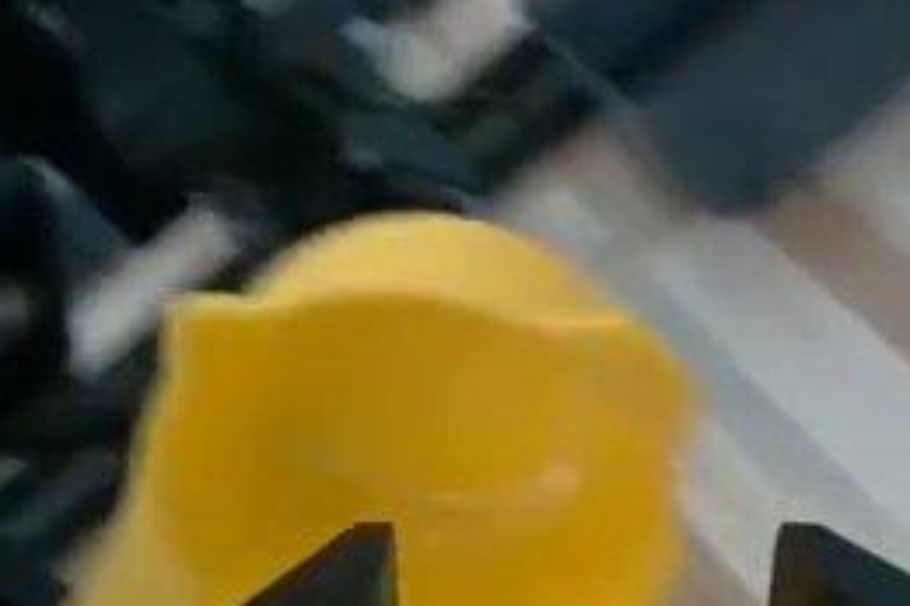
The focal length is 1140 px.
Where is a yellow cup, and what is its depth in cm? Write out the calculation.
Location: (421, 390)
Edge pixels: (146, 425), (669, 497)
Apparent size = sqrt((669 - 146)**2 + (497 - 425)**2) = 528 px
Actual size ~ 6.7 cm
Depth = focal length * actual size / apparent size = 1140 * 6.7 / 528 = 14.5 cm
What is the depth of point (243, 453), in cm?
14.7
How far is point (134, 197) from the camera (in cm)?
90.2
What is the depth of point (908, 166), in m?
0.447
